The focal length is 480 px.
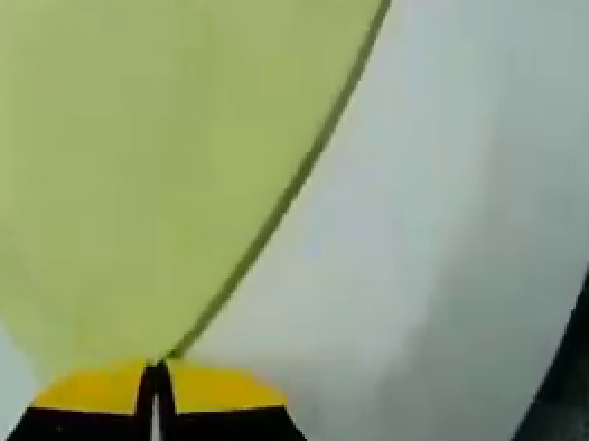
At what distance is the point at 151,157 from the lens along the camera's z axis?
13.4cm

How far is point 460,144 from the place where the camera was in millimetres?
134

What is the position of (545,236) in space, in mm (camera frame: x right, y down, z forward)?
(78, 7, 131)

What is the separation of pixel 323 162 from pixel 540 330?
0.085 meters

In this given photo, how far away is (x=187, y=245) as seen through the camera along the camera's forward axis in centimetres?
13.1

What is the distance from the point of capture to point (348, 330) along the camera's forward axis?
130mm

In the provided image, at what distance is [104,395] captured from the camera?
0.087 m

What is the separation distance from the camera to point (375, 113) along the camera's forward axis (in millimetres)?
135

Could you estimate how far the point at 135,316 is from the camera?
130 millimetres

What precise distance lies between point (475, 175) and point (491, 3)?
0.191 ft

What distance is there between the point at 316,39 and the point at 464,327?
0.095m

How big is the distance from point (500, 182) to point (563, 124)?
31 mm

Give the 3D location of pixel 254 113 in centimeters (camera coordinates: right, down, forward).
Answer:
(-1.1, -3.1, 13.5)

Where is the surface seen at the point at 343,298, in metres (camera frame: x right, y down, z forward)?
(0.014, 0.021, 0.130)

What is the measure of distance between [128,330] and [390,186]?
0.085 meters

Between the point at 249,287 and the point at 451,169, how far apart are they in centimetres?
6.6

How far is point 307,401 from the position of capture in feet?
0.420

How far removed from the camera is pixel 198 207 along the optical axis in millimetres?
132
